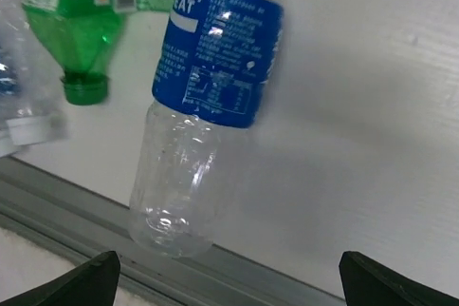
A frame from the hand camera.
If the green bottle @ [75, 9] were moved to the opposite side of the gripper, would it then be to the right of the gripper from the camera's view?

Yes

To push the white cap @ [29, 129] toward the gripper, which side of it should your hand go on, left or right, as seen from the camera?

Left

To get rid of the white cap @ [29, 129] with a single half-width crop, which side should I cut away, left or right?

Left

